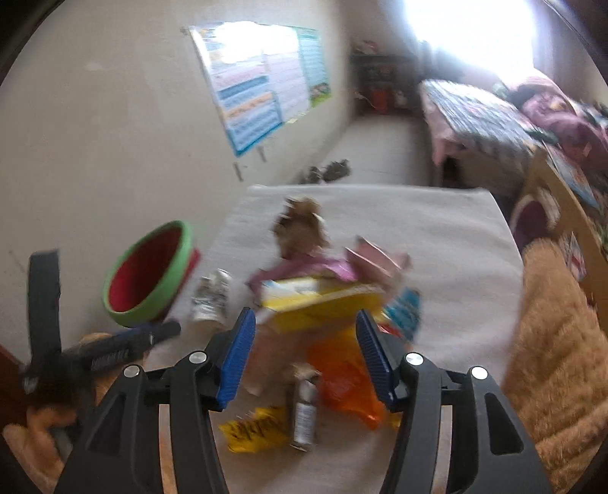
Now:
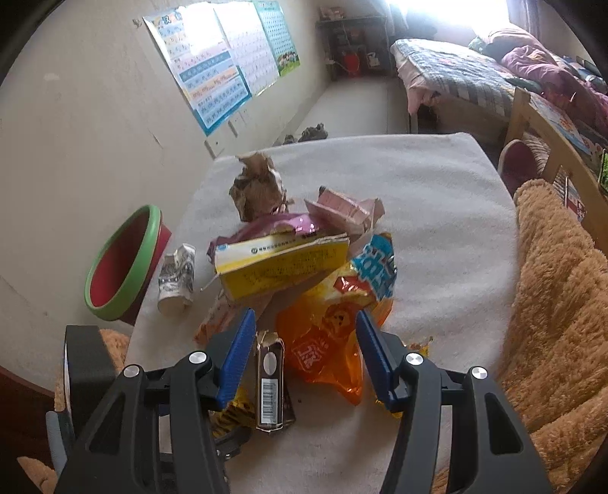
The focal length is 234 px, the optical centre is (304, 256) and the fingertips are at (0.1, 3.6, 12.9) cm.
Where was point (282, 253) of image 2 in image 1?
[325, 297]
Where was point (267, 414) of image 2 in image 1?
[301, 434]
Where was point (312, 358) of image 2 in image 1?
[342, 389]
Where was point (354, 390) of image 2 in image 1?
[374, 417]
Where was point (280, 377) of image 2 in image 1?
[316, 404]
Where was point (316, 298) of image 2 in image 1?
[351, 338]
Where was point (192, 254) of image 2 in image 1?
[227, 280]
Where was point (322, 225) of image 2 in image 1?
[359, 274]
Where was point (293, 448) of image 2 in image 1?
[311, 467]
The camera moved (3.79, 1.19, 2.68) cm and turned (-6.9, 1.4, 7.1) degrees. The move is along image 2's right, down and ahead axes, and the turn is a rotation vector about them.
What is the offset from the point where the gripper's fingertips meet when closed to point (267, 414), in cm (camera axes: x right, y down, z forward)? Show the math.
Match in image 1: (301, 434)
Lens distortion: too large to triangulate
Estimated depth: about 13.8 cm
Right of the camera: about -2.6 cm
Down from the camera: about 11.3 cm
Offset = (right, down, depth) - fingertips = (-2.6, 11.3, 13.8) - (0.1, 3.6, 12.9) = (-2.7, 7.7, 0.9) cm
If I closed now, would that point be between the fingertips? no
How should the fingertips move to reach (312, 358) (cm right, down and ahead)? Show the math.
Match in image 1: (342, 389)
Lens distortion: too large to triangulate
Estimated depth: about 17.4 cm
Right of the camera: about 0.7 cm
Down from the camera: about 8.2 cm
Offset = (right, down, depth) - fingertips = (0.7, 8.2, 17.4) - (0.1, 3.6, 12.9) = (0.6, 4.6, 4.5) cm
If I closed now, would that point be between the fingertips? no
